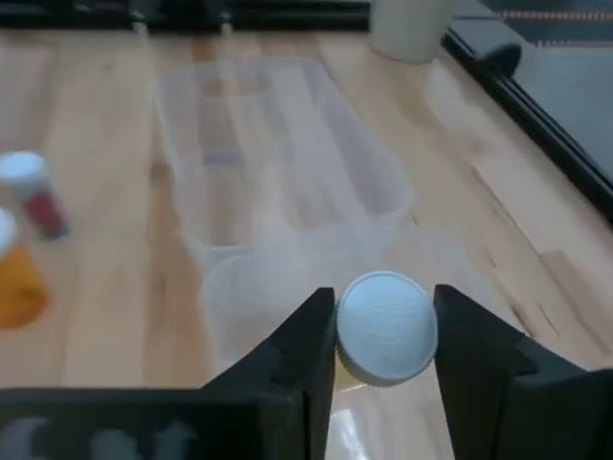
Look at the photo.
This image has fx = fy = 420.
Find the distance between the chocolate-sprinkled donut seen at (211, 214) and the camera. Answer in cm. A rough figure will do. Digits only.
Not visible

Find the depth of the white-capped bottle seen at (386, 326). Answer in cm. A rough figure will do. Digits only.
10

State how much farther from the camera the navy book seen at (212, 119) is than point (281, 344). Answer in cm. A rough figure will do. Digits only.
Not in frame

Find the distance between point (118, 304) and the camera. Answer in cm. A rough figure will do. Digits only.
28

